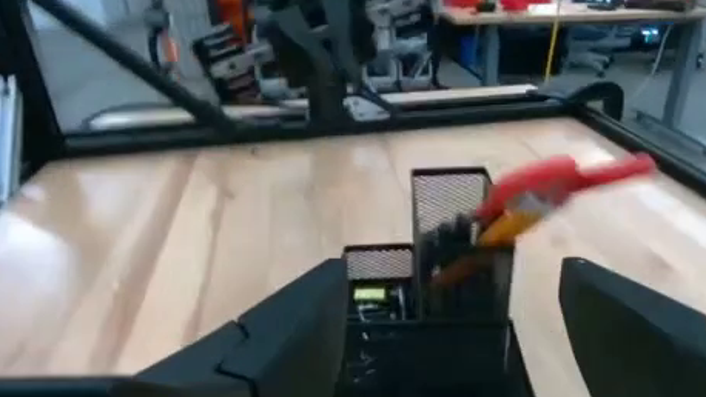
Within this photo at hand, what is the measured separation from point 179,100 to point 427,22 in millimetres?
381

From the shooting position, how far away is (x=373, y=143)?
2.146 ft

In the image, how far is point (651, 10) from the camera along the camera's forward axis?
7.161 ft

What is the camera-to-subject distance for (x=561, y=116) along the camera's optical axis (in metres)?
0.711

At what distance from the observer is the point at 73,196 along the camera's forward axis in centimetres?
56.2

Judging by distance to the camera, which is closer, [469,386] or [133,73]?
[469,386]

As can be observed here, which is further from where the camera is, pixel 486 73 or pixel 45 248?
pixel 486 73

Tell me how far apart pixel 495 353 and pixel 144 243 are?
0.331 meters

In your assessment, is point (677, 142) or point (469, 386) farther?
point (677, 142)

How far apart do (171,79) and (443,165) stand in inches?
13.98

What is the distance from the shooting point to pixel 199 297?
1.298 feet

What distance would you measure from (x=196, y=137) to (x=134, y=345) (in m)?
0.360

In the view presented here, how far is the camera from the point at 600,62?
11.808 feet

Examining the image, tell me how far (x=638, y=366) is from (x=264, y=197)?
48.7 cm

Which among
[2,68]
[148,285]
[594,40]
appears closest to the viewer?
[148,285]

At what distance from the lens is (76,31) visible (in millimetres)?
596

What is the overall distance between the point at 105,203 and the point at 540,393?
459 millimetres

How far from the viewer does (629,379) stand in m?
0.074

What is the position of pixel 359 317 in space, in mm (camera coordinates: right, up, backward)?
(5, -75, -316)

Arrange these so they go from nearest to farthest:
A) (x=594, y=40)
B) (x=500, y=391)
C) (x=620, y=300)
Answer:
(x=620, y=300) < (x=500, y=391) < (x=594, y=40)

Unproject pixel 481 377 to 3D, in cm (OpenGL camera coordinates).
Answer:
(7.7, -10.6, -29.0)

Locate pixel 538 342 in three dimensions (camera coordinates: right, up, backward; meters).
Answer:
(0.125, -0.097, -0.325)

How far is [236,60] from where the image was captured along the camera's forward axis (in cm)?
38.3
